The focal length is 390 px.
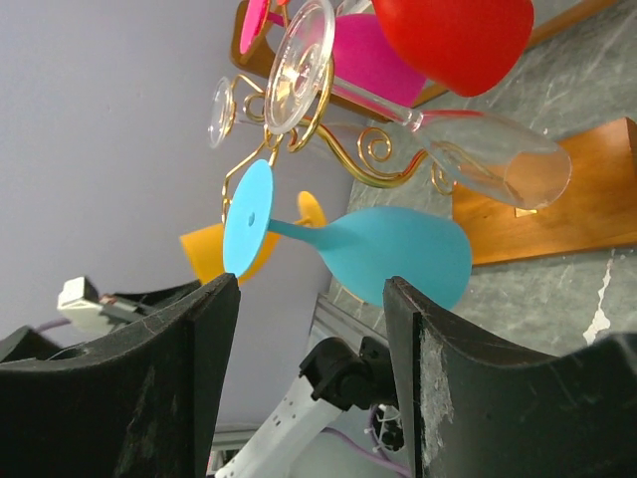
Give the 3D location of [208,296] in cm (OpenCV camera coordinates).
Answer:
(-3.5, 1.8, 11.7)

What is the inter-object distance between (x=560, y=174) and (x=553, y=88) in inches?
8.82

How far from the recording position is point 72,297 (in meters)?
0.45

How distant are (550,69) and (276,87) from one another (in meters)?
0.40

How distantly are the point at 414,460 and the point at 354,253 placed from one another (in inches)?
6.84

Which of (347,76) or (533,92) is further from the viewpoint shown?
(533,92)

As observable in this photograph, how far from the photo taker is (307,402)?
1.643ft

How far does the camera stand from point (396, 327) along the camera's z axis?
11.6cm

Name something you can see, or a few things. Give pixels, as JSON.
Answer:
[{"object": "teal glass", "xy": [392, 253]}]

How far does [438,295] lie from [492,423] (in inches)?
9.48

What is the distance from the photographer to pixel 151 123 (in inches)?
25.58

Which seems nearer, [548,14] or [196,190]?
[548,14]

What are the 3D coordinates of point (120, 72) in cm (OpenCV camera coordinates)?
(-32.7, -26.2, 61.8)

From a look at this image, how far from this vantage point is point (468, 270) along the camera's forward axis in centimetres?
29.9

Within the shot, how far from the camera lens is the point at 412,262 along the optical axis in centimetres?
27.3

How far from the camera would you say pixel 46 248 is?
2.017 feet

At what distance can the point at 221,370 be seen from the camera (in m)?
0.12

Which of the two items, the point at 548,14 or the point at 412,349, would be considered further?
the point at 548,14
